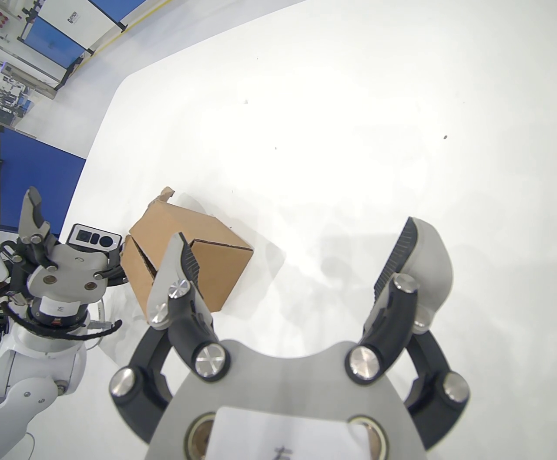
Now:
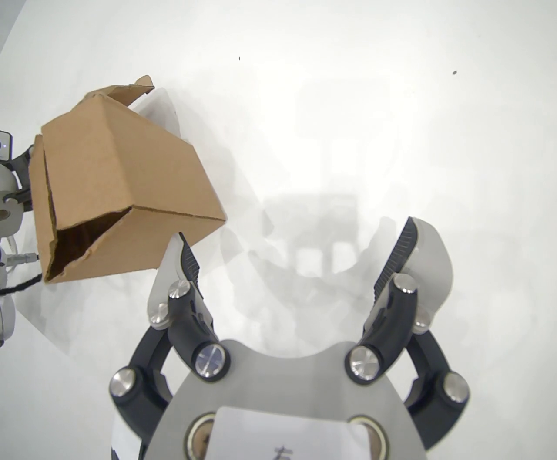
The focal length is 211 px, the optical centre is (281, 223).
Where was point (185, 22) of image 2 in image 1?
[233, 126]
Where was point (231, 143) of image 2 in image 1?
[272, 212]
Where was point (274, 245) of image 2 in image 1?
[311, 291]
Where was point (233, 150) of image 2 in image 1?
[274, 217]
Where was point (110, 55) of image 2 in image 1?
[181, 153]
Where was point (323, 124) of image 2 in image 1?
[340, 192]
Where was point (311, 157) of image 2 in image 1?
[334, 219]
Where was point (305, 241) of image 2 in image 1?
[336, 286]
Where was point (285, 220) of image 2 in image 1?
[318, 270]
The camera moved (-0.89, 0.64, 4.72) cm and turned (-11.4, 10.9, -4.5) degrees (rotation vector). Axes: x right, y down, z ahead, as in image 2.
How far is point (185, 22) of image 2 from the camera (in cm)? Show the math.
Match in image 1: (233, 126)
Lens distortion: too large to triangulate
Estimated depth ≈ 20.2 cm
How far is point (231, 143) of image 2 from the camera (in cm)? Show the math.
Match in image 1: (272, 212)
Lens distortion: small
Corrected for the turn = (272, 212) rotated by (11.4, -10.9, 4.5) degrees = (233, 166)
Parallax in y = 166 - 143 = 23 px
Pixels from centre = 166 - 223 = -57 px
Depth = (focal length × move down - pixels from centre × move ahead) / parallax = (211 × 0.64 - (-57) × 4.72) / 23 = (135.04 - (-269.04)) / 23 = 404.08 / 23 = 17.6 cm
